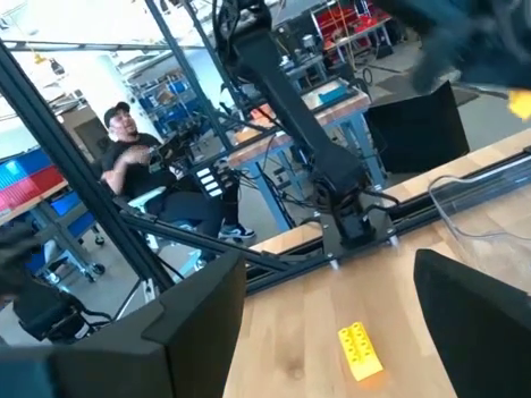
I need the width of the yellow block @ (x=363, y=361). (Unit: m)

around 0.032 meters

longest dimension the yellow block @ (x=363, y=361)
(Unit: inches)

around 2.4 inches

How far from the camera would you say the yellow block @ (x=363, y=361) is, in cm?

around 39.9 centimeters

